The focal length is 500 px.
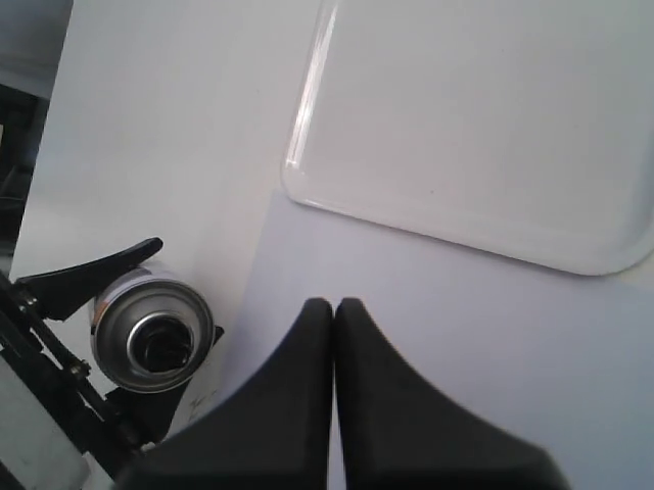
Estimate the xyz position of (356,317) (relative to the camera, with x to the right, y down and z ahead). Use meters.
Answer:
(0.006, 0.020, 0.103)

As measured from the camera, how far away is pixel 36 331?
0.261m

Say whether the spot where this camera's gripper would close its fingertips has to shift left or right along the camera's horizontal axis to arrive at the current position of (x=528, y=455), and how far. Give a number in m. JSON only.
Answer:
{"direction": "right", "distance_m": 0.020}

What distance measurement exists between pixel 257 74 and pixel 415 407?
1.341 ft

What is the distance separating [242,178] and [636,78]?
291 mm

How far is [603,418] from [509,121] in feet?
0.488

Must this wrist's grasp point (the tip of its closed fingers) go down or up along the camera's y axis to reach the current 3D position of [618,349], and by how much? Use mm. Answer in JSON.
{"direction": "down", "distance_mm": 21}

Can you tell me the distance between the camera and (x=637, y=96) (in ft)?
0.757

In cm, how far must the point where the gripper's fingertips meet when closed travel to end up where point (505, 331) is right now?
16.0

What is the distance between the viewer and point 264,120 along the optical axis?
1.383 feet

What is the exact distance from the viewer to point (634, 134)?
0.228 meters

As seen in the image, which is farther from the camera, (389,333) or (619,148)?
(389,333)

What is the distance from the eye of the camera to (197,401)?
1.360ft

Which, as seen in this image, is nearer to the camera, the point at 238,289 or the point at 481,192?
the point at 481,192

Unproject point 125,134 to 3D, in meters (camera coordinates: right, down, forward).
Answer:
(-0.241, -0.106, 0.607)

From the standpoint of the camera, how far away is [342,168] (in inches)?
13.68

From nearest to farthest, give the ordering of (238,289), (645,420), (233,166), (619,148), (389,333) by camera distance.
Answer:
(645,420), (619,148), (389,333), (238,289), (233,166)

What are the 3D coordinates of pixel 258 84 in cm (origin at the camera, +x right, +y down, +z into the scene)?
(-5.9, -12.0, 43.7)

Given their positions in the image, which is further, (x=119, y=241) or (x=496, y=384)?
(x=119, y=241)

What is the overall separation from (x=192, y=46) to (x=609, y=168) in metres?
0.432

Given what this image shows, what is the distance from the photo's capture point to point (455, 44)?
11.94 inches

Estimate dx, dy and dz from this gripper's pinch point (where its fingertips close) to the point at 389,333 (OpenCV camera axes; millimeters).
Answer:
(36, 32, 179)

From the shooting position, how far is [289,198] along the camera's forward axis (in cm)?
37.7

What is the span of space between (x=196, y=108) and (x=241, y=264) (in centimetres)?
18.5

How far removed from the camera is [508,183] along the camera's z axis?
10.41 inches

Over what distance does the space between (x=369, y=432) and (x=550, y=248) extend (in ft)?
0.678

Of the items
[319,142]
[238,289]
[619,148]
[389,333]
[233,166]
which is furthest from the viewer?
[233,166]
